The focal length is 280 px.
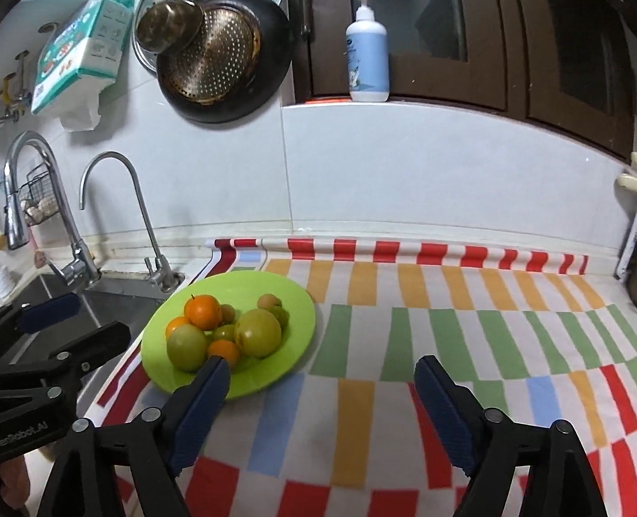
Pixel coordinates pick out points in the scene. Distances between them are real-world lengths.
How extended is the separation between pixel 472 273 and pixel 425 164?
186 millimetres

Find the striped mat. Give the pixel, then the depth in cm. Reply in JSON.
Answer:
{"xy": [408, 331], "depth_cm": 30.2}

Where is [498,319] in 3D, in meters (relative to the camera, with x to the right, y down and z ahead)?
(0.238, 0.076, 0.301)

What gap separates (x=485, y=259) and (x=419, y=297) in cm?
15.5

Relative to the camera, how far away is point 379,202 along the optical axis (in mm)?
415

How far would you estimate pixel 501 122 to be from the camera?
1.012 feet

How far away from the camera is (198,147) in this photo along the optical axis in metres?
0.41

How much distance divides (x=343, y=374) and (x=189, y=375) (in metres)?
0.16

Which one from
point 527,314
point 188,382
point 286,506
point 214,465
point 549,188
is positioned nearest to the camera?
point 286,506

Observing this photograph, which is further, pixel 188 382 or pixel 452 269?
pixel 452 269

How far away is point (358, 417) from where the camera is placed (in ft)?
0.70

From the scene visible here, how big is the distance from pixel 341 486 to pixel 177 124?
537 mm

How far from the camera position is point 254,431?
20.4cm

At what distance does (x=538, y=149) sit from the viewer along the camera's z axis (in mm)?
309

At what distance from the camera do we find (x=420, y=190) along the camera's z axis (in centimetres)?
39.2

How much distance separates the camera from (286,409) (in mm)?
225

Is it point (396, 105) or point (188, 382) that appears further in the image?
point (396, 105)

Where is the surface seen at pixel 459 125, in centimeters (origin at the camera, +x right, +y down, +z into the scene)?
(20.1, -19.7, 33.0)
